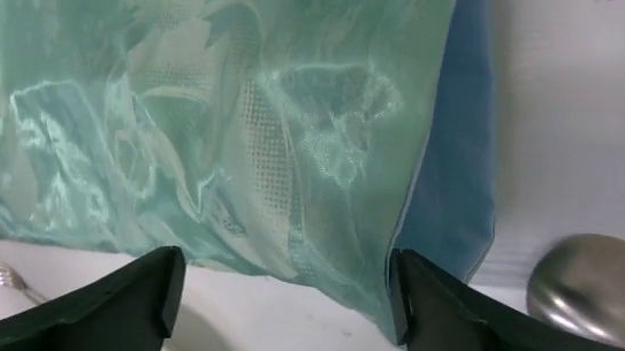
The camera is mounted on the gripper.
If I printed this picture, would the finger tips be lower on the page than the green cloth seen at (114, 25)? yes
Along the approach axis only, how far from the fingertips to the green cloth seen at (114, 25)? approximately 7.7in
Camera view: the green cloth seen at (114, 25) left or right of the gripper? left
